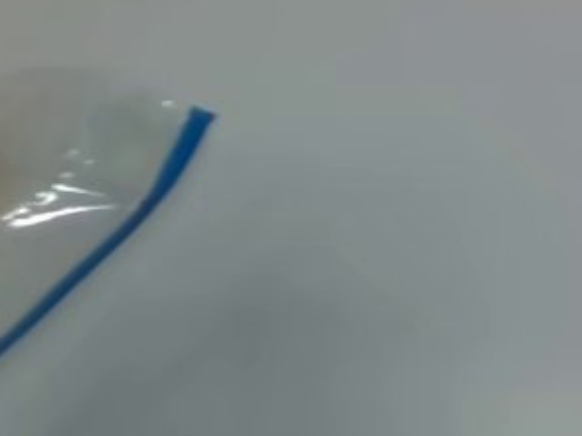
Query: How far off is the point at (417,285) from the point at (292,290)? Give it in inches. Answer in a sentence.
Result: A straight line from the point at (292,290) to the point at (417,285) would be 2.0 inches long.
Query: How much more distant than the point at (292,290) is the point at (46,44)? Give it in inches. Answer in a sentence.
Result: The point at (46,44) is farther from the camera than the point at (292,290) by 4.9 inches.
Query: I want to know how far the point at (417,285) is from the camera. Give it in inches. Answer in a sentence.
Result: The point at (417,285) appears at a camera distance of 19.8 inches.
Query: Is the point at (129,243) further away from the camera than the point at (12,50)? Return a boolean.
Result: false
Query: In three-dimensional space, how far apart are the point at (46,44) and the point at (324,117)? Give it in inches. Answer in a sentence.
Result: The point at (324,117) lies at a distance from the point at (46,44) of about 6.1 inches.
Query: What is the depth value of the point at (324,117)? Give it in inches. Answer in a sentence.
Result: The camera sees the point at (324,117) at a depth of 22.9 inches.
